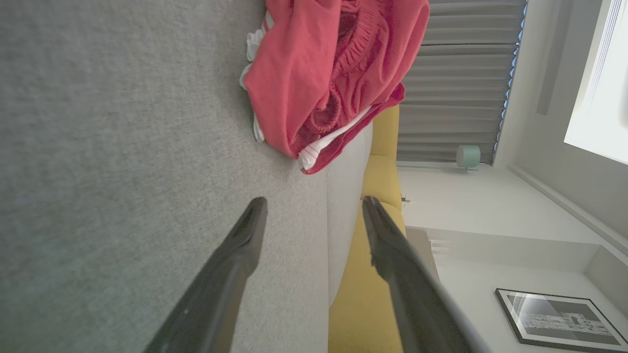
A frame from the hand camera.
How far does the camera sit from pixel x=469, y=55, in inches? 117.4 in
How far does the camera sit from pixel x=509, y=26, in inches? 108.6 in
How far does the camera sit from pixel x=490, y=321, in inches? 58.3 in
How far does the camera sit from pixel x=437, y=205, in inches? 91.3 in
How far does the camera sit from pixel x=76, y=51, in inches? 2.9 in
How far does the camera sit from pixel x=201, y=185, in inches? 4.9 in
